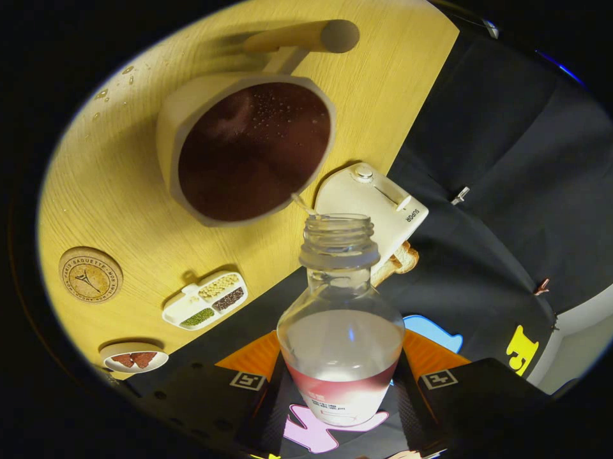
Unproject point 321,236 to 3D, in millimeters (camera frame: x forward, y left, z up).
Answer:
(85, -6, -3)

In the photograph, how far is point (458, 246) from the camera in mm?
685

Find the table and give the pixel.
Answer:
[117,191]

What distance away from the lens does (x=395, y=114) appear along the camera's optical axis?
0.327 metres

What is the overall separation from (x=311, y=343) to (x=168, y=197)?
0.186 meters

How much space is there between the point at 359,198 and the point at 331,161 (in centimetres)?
8.6

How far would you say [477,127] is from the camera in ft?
1.822

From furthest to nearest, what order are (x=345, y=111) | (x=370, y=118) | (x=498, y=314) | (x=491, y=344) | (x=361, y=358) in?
(x=498, y=314) → (x=491, y=344) → (x=370, y=118) → (x=345, y=111) → (x=361, y=358)

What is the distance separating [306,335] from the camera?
8.3cm

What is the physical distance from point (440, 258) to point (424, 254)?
0.070 meters

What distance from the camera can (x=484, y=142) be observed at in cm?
56.7

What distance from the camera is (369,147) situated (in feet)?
1.209

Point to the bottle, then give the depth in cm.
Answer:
(340, 331), 7.8 cm

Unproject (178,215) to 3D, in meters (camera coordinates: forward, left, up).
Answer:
(0.192, 0.137, 0.018)

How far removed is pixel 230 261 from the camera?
316 millimetres

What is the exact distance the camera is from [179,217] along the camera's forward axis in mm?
194

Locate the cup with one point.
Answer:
(248,150)

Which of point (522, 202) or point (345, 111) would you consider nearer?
point (345, 111)

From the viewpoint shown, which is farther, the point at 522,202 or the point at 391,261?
the point at 522,202

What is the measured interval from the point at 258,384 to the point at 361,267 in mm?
75
